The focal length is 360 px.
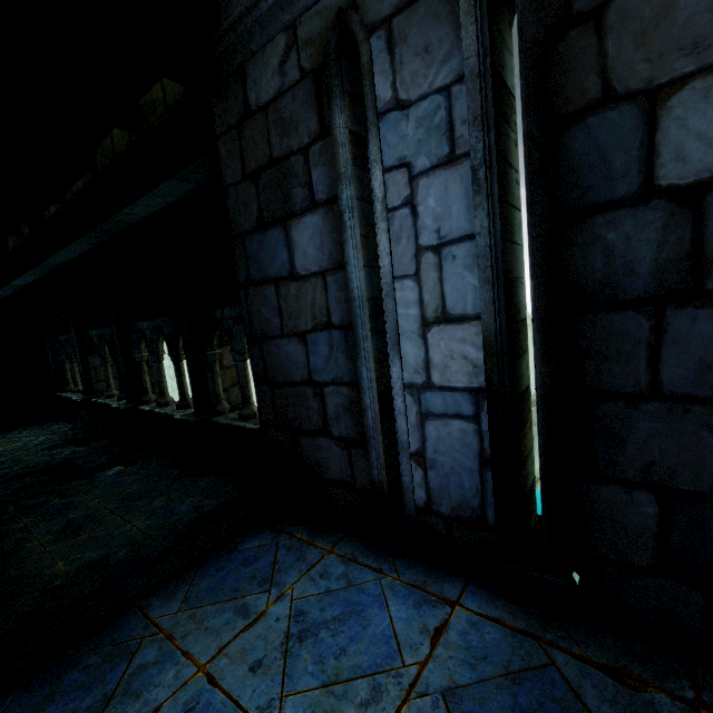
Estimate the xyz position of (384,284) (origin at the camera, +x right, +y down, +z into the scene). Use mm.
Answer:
(195, -494, 2449)

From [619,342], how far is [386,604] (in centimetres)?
200

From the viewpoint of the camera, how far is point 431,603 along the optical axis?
7.14 ft

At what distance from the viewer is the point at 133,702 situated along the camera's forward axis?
5.87 feet

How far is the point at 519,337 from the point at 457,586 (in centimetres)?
165

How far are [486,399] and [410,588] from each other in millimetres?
1323

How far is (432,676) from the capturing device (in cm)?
175

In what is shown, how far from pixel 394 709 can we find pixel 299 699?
0.46 metres

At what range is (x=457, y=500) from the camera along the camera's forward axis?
2.41m

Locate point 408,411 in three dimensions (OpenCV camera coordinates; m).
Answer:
(0.37, 0.39, 2.53)

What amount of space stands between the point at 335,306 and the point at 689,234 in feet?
6.59

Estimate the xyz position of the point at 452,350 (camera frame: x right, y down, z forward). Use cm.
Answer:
(61, -4, 226)

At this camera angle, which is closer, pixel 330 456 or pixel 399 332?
pixel 399 332

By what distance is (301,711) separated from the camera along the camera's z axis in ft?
5.45

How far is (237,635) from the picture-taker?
210 centimetres

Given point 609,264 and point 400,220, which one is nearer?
point 609,264

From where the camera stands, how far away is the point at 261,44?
2.74 metres

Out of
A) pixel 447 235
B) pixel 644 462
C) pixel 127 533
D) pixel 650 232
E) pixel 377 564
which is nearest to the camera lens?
pixel 650 232

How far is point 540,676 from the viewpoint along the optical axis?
1.69m

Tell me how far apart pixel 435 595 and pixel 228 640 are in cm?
126

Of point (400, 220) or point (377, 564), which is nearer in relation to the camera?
point (400, 220)

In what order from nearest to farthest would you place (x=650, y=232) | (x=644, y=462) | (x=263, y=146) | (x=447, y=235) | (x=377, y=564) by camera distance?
(x=650, y=232), (x=644, y=462), (x=447, y=235), (x=377, y=564), (x=263, y=146)

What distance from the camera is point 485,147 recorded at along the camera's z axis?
195 cm
